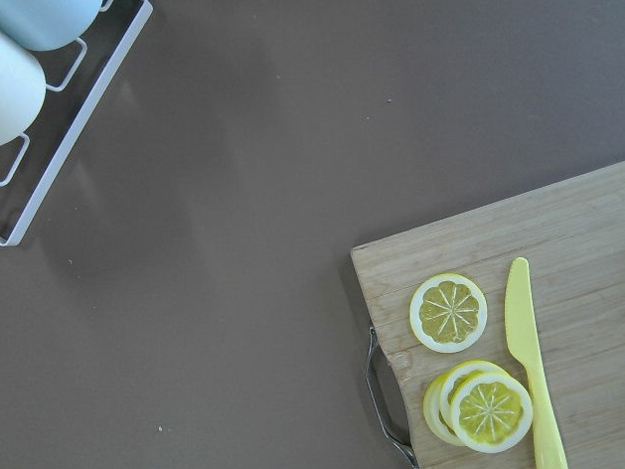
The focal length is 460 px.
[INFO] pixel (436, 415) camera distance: 13.3 in
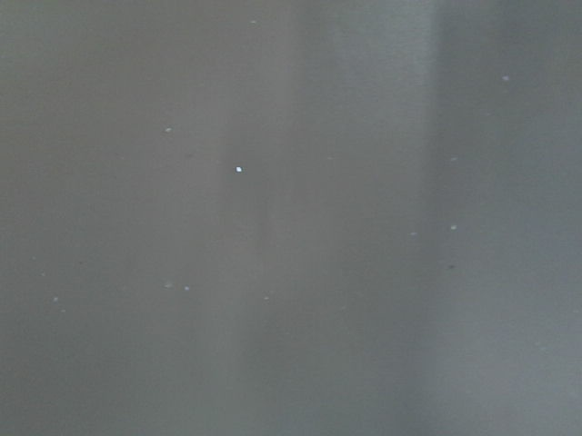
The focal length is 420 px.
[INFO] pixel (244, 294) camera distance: 11.6 in
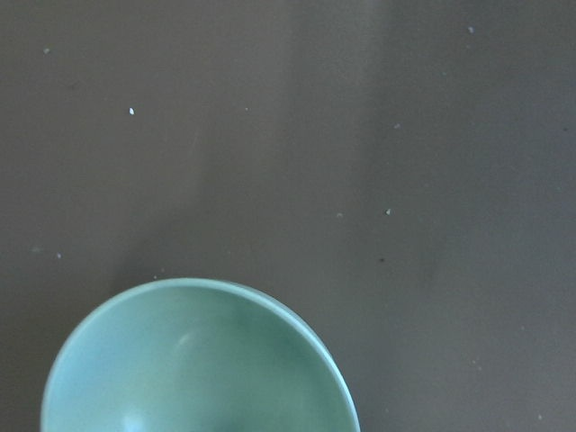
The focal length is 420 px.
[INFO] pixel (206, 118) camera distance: 9.3 in
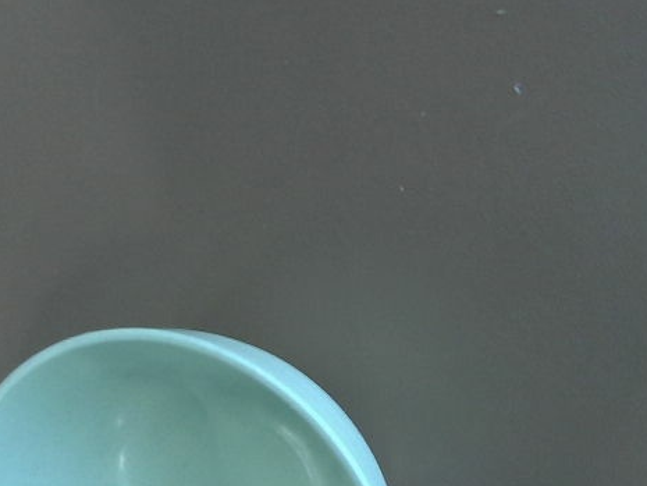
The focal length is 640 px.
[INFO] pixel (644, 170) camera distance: 7.0 in
